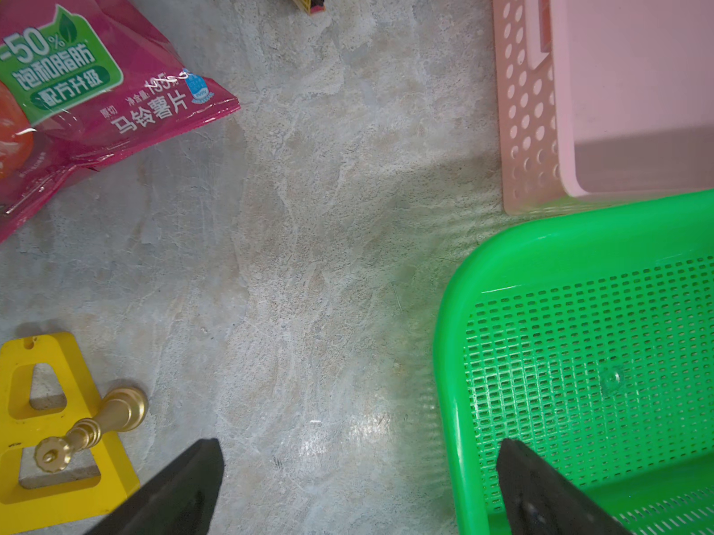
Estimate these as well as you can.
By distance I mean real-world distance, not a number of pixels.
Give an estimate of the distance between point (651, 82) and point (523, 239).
243 millimeters
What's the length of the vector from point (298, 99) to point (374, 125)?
64 millimeters
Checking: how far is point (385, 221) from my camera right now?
248 millimeters
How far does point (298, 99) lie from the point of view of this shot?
245 millimeters
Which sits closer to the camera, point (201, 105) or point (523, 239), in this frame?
point (523, 239)
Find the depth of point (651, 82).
271 millimeters
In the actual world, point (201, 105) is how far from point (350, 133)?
106 millimeters
